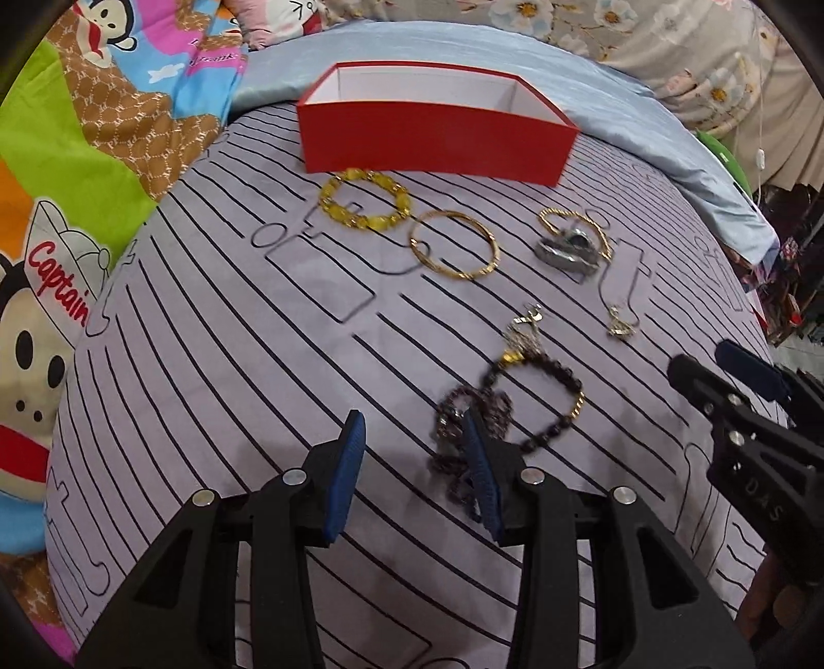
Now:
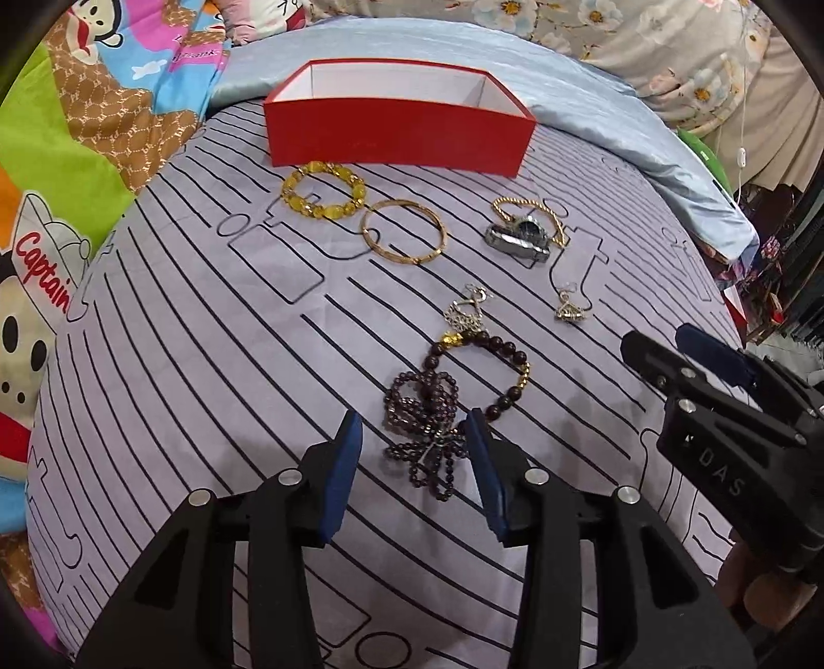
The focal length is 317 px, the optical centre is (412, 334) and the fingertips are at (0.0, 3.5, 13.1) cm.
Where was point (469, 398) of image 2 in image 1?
[528, 419]
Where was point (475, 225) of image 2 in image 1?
[524, 238]
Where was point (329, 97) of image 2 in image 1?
[363, 101]
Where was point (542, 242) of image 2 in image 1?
[591, 256]
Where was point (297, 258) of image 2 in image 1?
[343, 272]
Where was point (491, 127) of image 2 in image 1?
[531, 135]
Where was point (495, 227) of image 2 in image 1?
[545, 240]
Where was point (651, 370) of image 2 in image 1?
[699, 396]
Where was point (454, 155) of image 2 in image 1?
[495, 163]
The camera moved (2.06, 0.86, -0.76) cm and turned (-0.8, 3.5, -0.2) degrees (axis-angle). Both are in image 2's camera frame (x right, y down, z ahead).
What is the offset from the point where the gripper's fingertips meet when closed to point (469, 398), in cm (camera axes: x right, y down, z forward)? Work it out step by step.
Same point in image 1: (528, 419)
Lens distortion: too large to triangulate
Depth ≈ 15.8 cm
Right of the camera = (x − centre x) × depth ÷ focal length = (469 − 412) × 15.8 ÷ 317 = 2.8 cm
Down from the camera = (y − centre y) × depth ÷ focal length = (398 − 334) × 15.8 ÷ 317 = 3.2 cm
From the fingertips = (right, down, depth) − fingertips = (2.8, 3.2, 15.8) − (0.0, 3.5, 13.1) = (2.8, -0.3, 2.7) cm
Between the fingers? no
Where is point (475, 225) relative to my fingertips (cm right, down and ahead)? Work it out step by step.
Same point in image 1: (524, 238)
Lens distortion: too large to triangulate
Depth ≈ 22.0 cm
Right of the camera ≈ 4.6 cm
Down from the camera ≈ -8.0 cm
From the fingertips = (right, down, depth) − fingertips = (4.6, -8.0, 22.0) − (0.0, 3.5, 13.1) = (4.6, -11.5, 8.9) cm
Between the fingers? no
